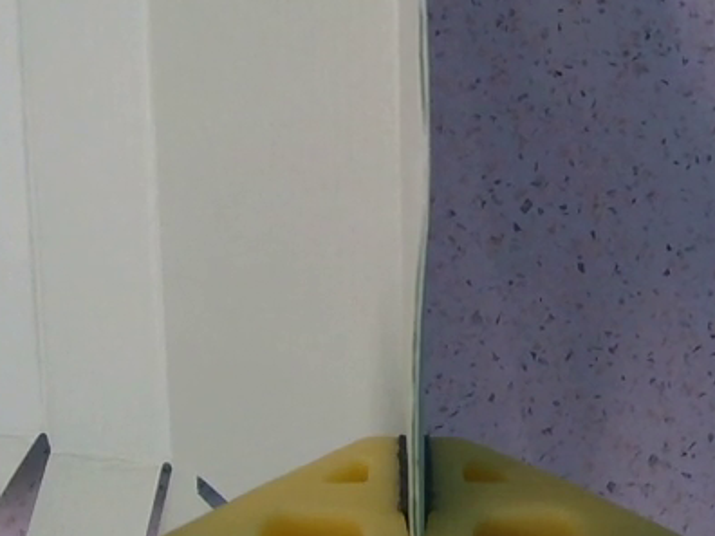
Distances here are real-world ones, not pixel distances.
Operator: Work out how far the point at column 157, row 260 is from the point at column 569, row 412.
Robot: roughly 14.2 centimeters
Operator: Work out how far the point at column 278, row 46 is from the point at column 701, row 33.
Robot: roughly 16.2 centimeters
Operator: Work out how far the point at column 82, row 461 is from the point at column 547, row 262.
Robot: roughly 15.5 centimeters
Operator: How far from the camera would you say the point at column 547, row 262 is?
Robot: Roughly 23.2 centimeters from the viewpoint.
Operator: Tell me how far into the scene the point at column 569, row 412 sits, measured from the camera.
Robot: The point at column 569, row 412 sits about 24.0 centimeters away.
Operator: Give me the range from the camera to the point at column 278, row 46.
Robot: Approximately 13.9 centimeters.
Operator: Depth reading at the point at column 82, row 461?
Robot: 21.4 centimeters or so.
